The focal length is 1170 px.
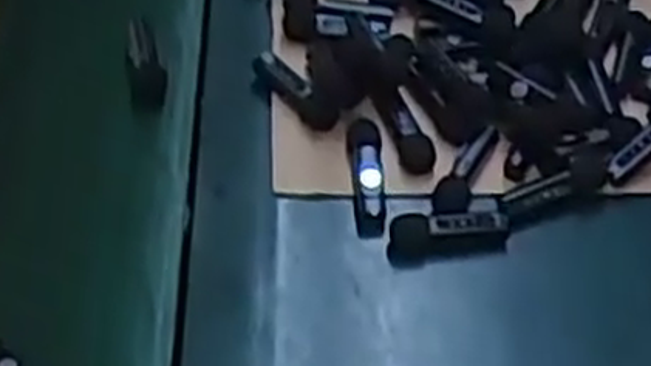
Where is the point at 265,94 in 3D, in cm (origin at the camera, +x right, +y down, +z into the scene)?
(-3.7, -5.3, 71.0)

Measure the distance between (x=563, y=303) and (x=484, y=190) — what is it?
3.34 inches

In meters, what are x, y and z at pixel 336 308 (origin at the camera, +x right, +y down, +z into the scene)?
(0.006, 0.066, 0.623)

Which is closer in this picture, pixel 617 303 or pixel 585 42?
pixel 617 303

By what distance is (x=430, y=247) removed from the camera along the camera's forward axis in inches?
25.65

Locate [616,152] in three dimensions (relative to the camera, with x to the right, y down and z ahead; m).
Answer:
(0.168, -0.018, 0.681)

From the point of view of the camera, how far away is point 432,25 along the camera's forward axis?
735mm

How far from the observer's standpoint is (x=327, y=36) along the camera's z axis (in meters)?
0.727

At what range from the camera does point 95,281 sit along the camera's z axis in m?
0.634

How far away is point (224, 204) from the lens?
677 mm

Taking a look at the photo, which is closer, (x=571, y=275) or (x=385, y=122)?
(x=571, y=275)

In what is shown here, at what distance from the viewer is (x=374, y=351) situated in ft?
1.997

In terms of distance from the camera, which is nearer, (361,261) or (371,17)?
(361,261)

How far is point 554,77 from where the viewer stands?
0.707 m

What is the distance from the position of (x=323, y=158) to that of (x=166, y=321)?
133 millimetres

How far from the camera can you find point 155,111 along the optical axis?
0.718 metres

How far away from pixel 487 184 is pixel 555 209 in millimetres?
40

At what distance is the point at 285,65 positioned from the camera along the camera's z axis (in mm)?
717

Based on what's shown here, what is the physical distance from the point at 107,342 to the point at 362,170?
167mm

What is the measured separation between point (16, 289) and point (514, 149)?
28.5 cm

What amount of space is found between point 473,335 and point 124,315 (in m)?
0.185
